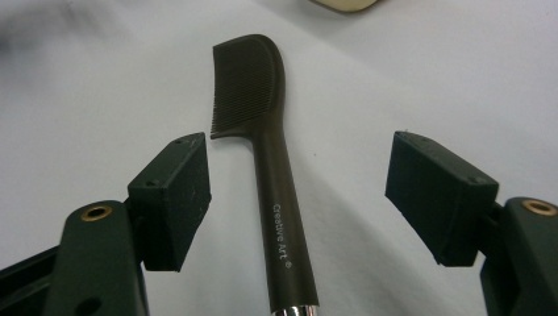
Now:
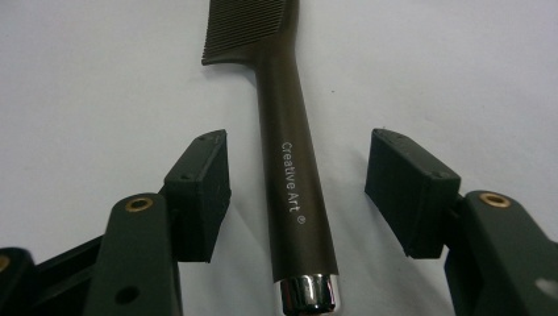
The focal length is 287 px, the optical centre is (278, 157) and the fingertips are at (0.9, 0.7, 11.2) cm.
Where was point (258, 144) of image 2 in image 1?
[256, 203]
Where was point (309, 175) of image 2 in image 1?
[294, 230]
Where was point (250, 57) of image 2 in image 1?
[248, 131]
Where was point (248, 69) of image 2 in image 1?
[246, 140]
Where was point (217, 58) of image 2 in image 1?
[222, 133]
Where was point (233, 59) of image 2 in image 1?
[235, 134]
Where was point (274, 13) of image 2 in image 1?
[265, 93]
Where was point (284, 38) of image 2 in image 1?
[274, 116]
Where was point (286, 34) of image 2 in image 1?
[275, 112]
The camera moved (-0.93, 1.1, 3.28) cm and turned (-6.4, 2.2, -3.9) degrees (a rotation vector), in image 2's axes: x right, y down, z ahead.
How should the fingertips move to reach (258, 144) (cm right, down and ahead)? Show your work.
Same point in image 1: (256, 203)
Lens distortion: small
Corrected for the turn = (256, 203) rotated by (6.4, -2.2, 3.9) degrees = (243, 169)
Disparity in y = 169 - 144 = 25 px
Pixels from centre = 169 - 157 = 12 px
Depth = (focal length * move down - pixels from centre * move ahead) / disparity = (287 * 1.1 - 12 * 3.28) / 25 = (315.7 - 39.36) / 25 = 276.34 / 25 = 11.1 cm
Right of the camera = (x - centre x) * depth / focal length = (258 - 278) * 11.1 / 287 = -0.8 cm
Down from the camera = (y - centre y) * depth / focal length = (144 - 157) * 11.1 / 287 = -0.5 cm
From the fingertips = (right, down, depth) - fingertips = (-0.8, -0.5, 11.1) - (0.9, 0.7, 11.2) = (-1.7, -1.2, -0.1) cm
Is that point where the fingertips would close? maybe
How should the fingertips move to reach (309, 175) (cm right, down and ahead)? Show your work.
Same point in image 1: (294, 230)
Lens distortion: small
Corrected for the turn = (294, 230) rotated by (6.4, -2.2, 3.9) degrees = (279, 197)
Disparity in x = 279 - 309 = -30 px
Pixels from centre = 279 - 278 = 1 px
Depth = (focal length * move right - pixels from centre * move ahead) / disparity = (287 * (-0.93) - 1 * 3.28) / (-30) = (-266.91 - 3.28) / (-30) = -270.19 / (-30) = 9.0 cm
Right of the camera = (x - centre x) * depth / focal length = (309 - 278) * 9.0 / 287 = 1.0 cm
Down from the camera = (y - centre y) * depth / focal length = (175 - 157) * 9.0 / 287 = 0.6 cm
From the fingertips = (right, down, depth) - fingertips = (1.0, 0.6, 9.0) - (0.9, 0.7, 11.2) = (0.1, -0.1, -2.2) cm
Is that point where the fingertips would close? yes
